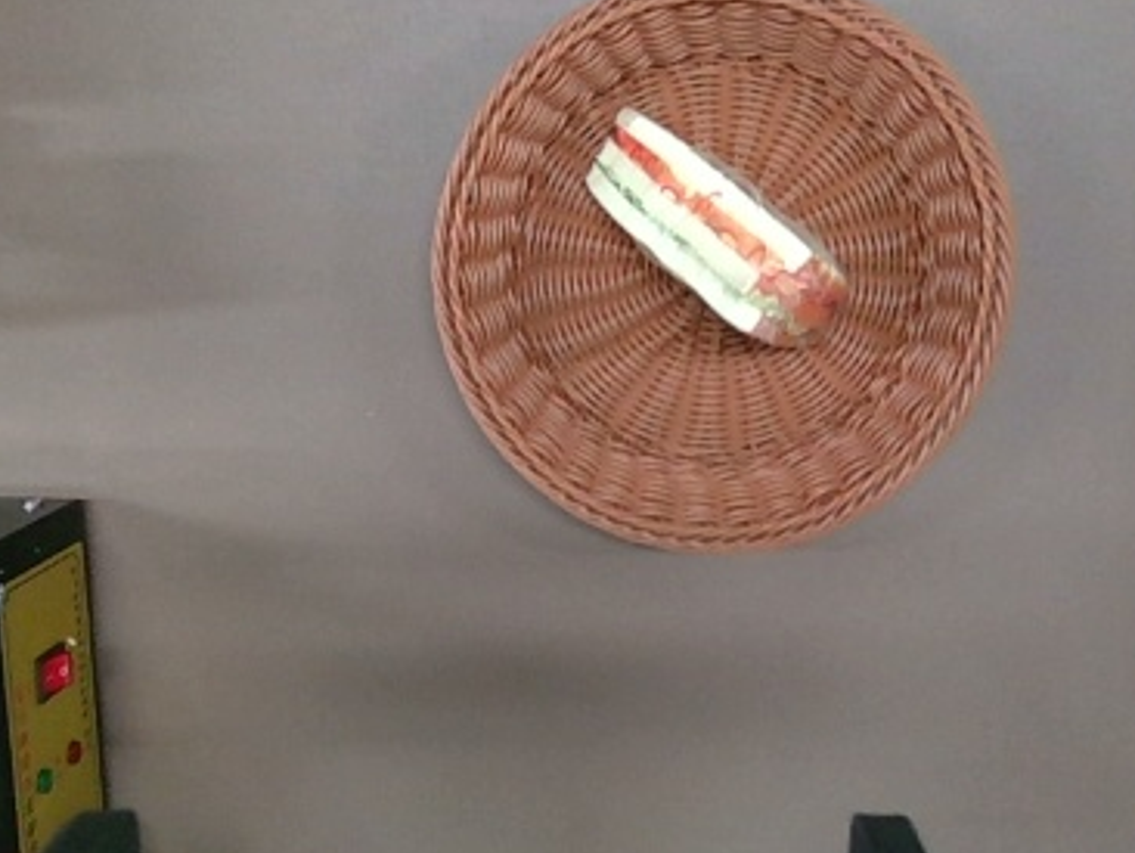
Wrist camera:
* **round reddish-brown wicker basket pixel:** (x=522, y=355)
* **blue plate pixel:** Blue plate not found.
* **sandwich pixel:** (x=717, y=227)
